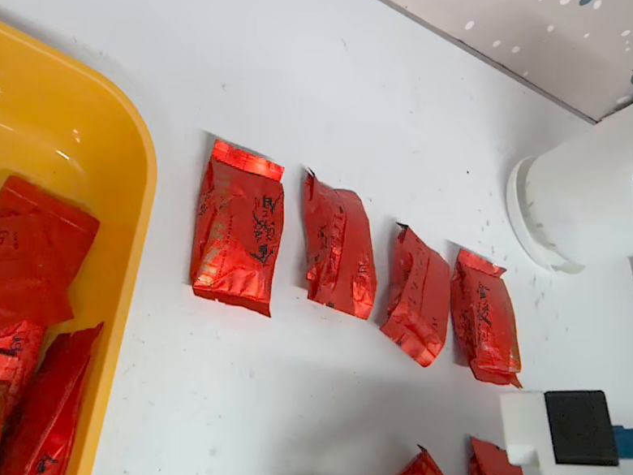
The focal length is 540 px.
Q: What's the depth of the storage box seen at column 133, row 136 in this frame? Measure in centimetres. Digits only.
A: 27.5
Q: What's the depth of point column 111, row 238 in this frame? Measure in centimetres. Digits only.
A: 27.4
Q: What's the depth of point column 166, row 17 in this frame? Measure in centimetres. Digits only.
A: 38.4
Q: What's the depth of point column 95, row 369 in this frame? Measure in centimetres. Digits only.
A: 22.9
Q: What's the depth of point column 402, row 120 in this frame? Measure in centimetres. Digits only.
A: 52.0
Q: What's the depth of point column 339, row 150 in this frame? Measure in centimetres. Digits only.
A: 45.6
